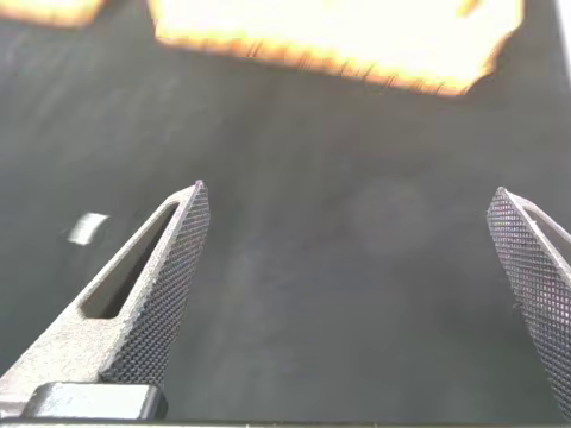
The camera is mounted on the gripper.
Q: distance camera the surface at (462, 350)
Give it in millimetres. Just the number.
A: 301
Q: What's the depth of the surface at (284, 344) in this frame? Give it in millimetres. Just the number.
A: 310
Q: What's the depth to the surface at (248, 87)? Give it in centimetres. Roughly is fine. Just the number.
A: 44
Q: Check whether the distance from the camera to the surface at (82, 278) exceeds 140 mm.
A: Yes.
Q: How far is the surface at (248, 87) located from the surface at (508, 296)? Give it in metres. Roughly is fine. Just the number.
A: 0.34
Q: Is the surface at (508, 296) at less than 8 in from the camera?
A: No.
